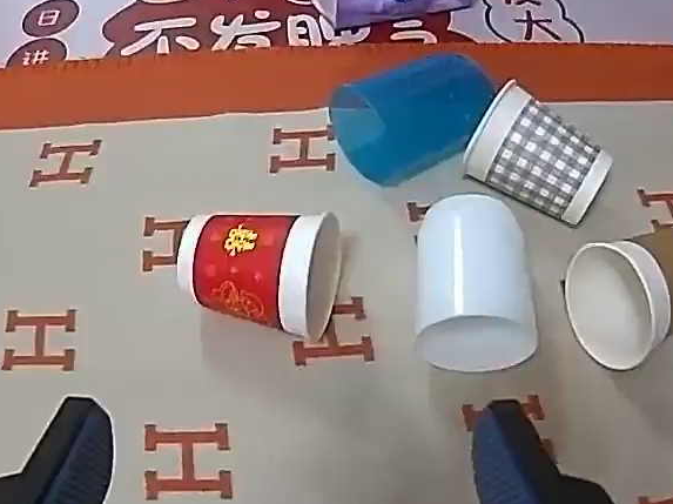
(1) Looking at this image, is the brown paper cup at (637, 290) placed to the right or the left of the white cup at (473, 264)?
Solution: Right.
(2) In the wrist camera image, does the brown paper cup at (637, 290) need to be moved right or left to be at the blue cup at (402, 121)?
Solution: Left.
(3) How should the blue cup at (402, 121) be displaced, using the camera's left/right, up/down and forward/back directions, so that it sits where the red cup at (270, 269) is?
Solution: 83 mm left, 91 mm down, 88 mm back.
